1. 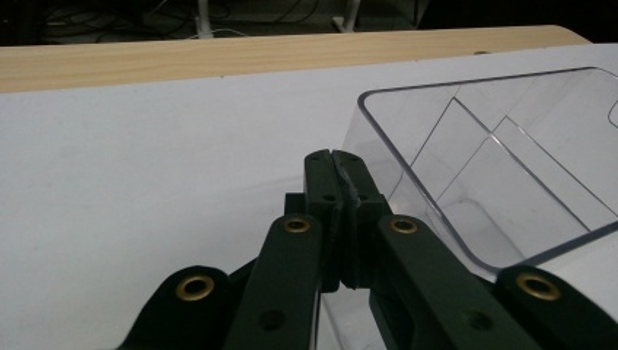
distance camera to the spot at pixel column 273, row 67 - 31 cm
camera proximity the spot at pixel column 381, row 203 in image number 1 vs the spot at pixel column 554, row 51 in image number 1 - The spot at pixel column 381, row 203 in image number 1
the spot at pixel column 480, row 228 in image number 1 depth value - 20 cm
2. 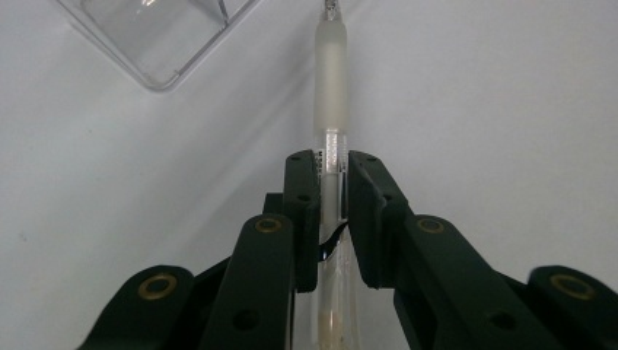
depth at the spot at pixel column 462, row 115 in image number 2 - 13 cm
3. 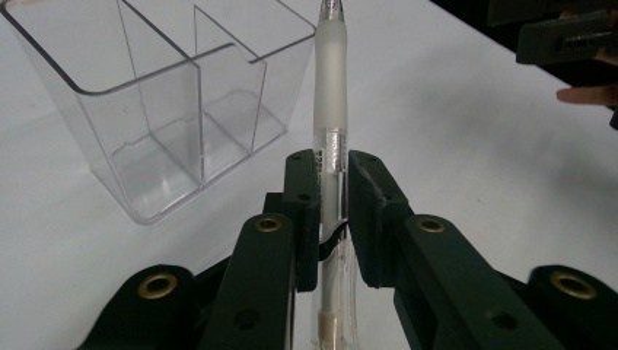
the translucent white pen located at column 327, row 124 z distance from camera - 9 cm
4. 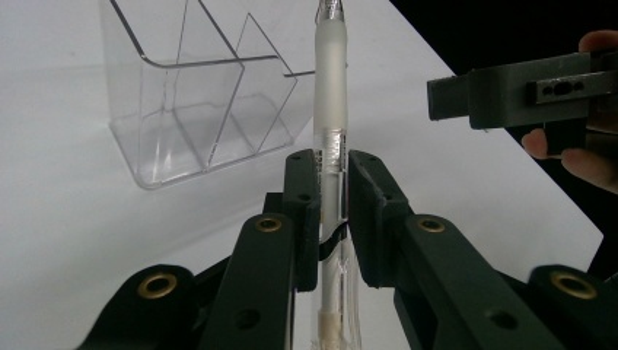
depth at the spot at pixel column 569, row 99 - 12 cm
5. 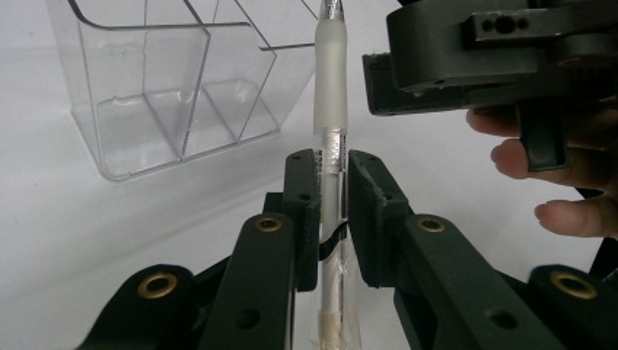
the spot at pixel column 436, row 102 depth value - 13 cm
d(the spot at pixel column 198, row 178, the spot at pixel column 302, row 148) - 8 cm
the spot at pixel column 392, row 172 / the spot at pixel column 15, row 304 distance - 25 cm
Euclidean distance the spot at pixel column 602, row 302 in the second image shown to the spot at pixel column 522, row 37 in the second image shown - 13 cm
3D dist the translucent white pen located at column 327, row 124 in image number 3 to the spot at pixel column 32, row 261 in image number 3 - 17 cm
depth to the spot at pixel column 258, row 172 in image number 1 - 20 cm
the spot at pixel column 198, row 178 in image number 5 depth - 20 cm
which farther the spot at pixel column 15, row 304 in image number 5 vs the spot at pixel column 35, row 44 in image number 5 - The spot at pixel column 35, row 44 in image number 5
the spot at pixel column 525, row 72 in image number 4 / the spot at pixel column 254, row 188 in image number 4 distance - 17 cm
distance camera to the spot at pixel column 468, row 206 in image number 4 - 33 cm
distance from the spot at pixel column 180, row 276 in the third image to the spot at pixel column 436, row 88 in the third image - 34 cm
